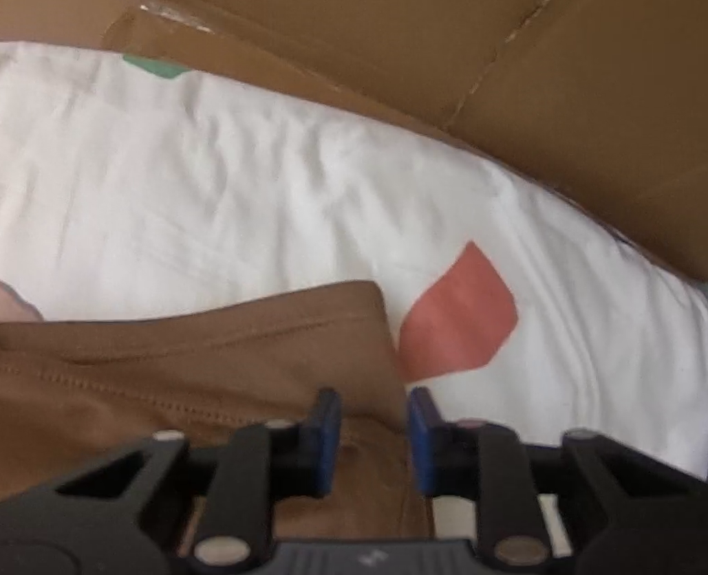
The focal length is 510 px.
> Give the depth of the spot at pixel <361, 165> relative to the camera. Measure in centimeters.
25
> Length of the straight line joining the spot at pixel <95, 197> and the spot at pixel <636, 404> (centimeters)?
32
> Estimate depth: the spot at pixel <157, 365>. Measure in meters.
0.20
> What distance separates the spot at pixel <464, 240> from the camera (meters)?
0.26
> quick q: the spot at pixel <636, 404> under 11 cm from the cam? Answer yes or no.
no
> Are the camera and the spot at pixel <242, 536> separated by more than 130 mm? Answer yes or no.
no
